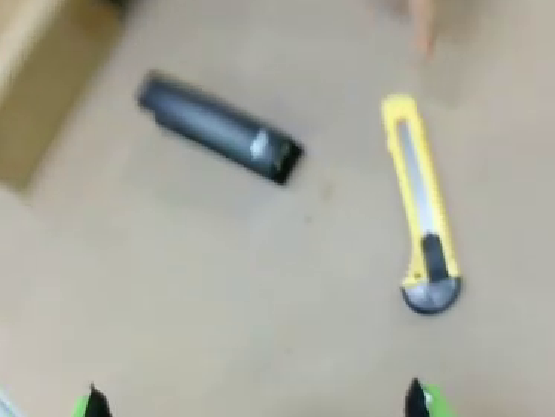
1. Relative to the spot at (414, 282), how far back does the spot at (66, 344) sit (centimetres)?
About 6.7 centimeters
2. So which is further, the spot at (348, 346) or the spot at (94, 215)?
The spot at (94, 215)
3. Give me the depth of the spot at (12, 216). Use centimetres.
About 44.6 centimeters
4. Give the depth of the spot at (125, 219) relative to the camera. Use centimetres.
About 41.0 centimeters
